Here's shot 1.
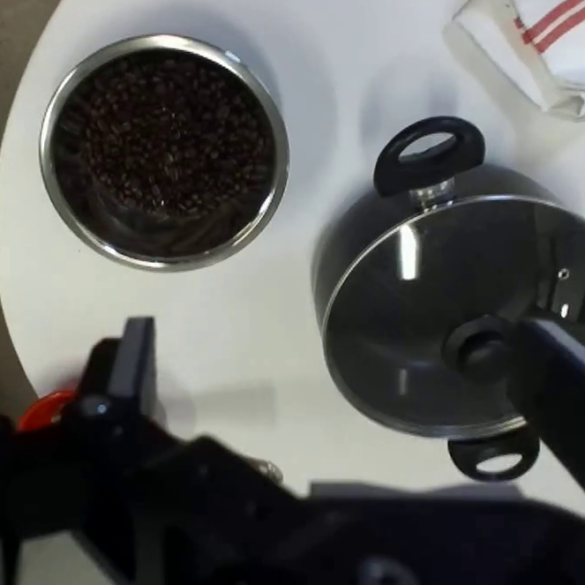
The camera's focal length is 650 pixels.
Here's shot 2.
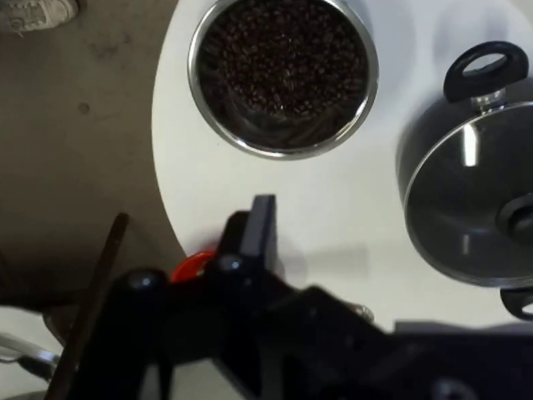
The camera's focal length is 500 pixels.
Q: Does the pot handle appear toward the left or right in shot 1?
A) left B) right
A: B) right
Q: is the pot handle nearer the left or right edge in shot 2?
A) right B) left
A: A) right
